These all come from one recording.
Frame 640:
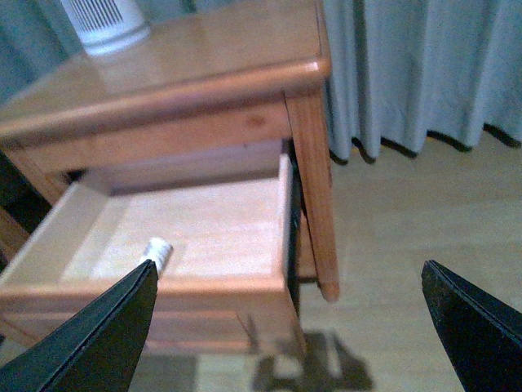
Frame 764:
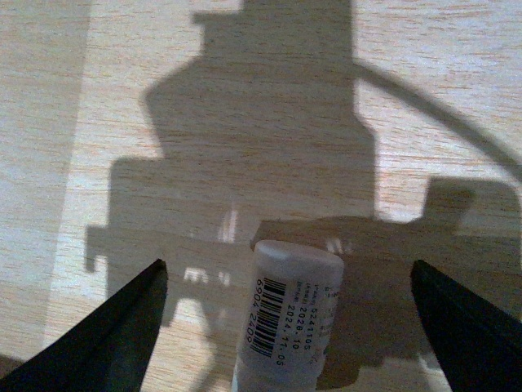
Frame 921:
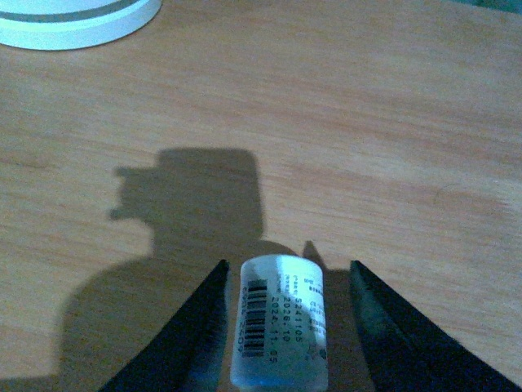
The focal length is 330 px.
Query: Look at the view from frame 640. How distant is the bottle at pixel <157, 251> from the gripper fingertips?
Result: 370 millimetres
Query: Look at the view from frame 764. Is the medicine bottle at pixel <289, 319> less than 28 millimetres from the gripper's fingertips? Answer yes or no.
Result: yes
